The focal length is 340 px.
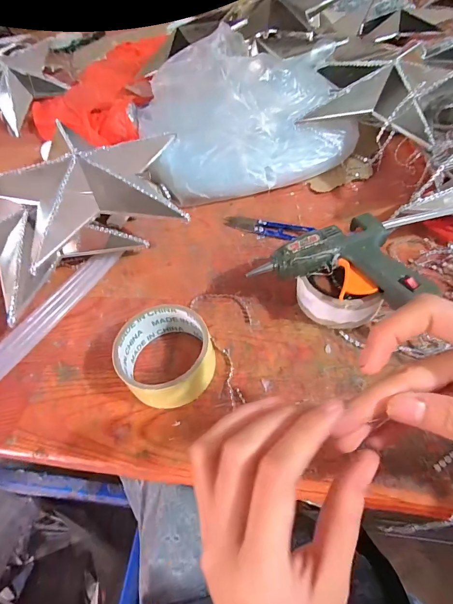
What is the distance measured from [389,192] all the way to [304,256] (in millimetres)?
231

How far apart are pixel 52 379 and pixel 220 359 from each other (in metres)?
0.169

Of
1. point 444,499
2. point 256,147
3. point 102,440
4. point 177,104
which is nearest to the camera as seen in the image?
point 444,499

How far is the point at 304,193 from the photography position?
472 mm

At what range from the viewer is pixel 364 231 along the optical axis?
314mm

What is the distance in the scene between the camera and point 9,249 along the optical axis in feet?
1.291

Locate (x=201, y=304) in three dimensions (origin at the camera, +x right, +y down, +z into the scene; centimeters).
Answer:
(-2.8, 0.3, 36.8)

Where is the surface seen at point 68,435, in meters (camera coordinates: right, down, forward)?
(-0.141, 0.119, 0.301)

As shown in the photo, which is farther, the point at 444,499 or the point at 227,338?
the point at 227,338

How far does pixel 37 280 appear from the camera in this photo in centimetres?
36.6

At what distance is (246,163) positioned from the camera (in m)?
0.443

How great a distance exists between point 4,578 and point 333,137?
1.059 meters

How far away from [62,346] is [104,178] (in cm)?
19.4

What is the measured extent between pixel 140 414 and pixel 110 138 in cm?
47.5

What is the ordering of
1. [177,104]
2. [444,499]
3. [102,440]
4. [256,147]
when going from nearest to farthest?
1. [444,499]
2. [102,440]
3. [256,147]
4. [177,104]

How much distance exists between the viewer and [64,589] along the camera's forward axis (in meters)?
0.833

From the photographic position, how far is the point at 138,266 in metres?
0.420

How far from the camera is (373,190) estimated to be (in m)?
0.458

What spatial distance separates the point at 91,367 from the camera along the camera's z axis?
34.1 centimetres

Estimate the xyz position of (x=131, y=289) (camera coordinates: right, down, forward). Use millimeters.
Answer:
(-113, -15, 399)

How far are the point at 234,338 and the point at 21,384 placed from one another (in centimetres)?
22.0

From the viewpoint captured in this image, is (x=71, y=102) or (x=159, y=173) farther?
(x=71, y=102)

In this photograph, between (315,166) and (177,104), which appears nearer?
(315,166)
